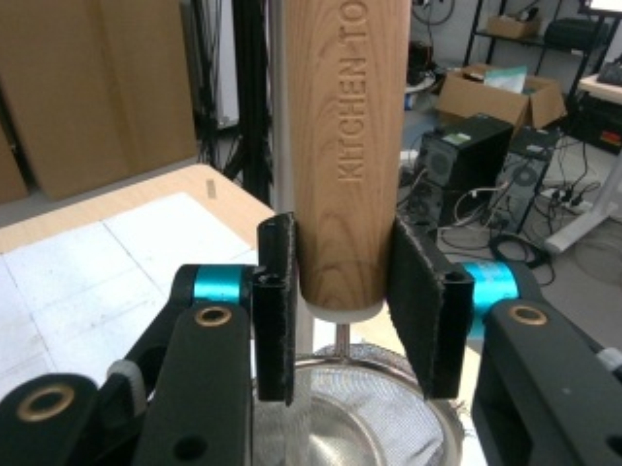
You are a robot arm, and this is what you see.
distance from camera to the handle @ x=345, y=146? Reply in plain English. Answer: 90mm from the camera.
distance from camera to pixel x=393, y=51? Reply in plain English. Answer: 85mm from the camera.
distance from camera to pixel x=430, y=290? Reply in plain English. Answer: 78mm from the camera.
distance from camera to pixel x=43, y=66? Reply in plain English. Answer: 1574mm from the camera.
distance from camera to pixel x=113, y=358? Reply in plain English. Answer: 416mm from the camera.
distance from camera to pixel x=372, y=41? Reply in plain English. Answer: 83mm from the camera.
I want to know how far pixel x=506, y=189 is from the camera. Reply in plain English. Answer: The depth is 1605mm.
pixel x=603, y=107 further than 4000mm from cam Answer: No
